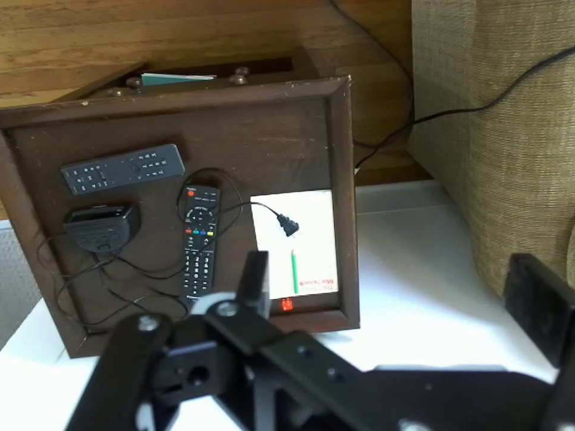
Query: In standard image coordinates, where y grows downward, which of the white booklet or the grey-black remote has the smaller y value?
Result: the grey-black remote
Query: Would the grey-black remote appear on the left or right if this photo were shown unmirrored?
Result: left
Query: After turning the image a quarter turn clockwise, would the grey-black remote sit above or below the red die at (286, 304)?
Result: above
